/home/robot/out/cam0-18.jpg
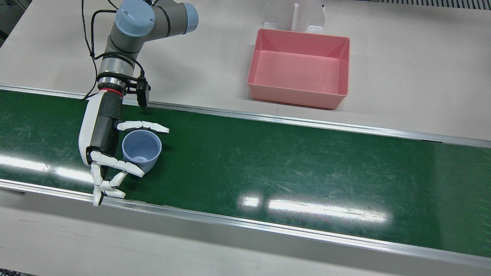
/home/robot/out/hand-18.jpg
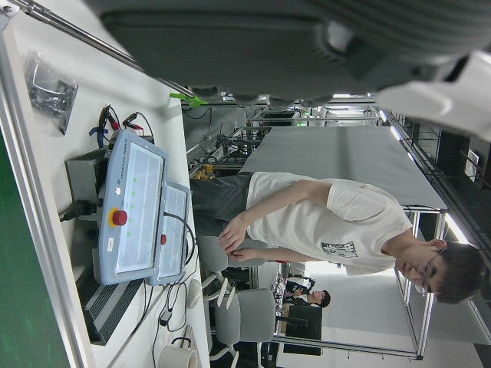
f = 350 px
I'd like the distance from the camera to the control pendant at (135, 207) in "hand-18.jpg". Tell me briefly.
74.1 centimeters or so.
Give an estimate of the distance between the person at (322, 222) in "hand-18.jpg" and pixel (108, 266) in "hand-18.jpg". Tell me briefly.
Approximately 82.4 centimeters.
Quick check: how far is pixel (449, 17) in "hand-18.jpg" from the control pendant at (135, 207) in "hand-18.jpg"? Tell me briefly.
Straight line: 73.5 centimeters.
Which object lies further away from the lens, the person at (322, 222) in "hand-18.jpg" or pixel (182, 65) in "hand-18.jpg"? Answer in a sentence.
The person at (322, 222) in "hand-18.jpg" is the more distant one.
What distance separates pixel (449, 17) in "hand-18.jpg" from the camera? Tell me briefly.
Approximately 6.3 centimeters.
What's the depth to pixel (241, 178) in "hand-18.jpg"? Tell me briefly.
About 146.2 centimeters.
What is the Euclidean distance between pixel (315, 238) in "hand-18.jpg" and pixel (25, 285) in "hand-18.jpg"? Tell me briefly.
Around 113.5 centimeters, point to point.
